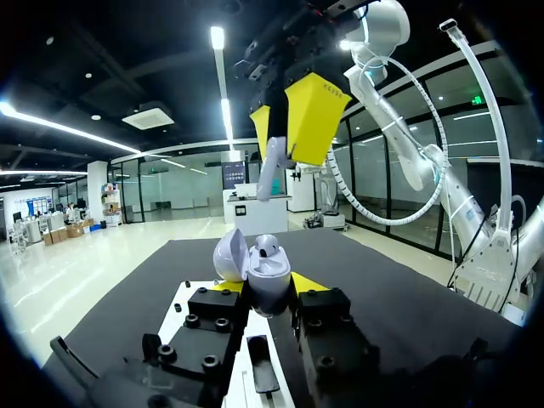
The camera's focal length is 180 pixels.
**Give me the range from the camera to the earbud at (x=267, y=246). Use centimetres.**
11.2

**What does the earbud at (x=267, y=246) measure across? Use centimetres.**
1.5

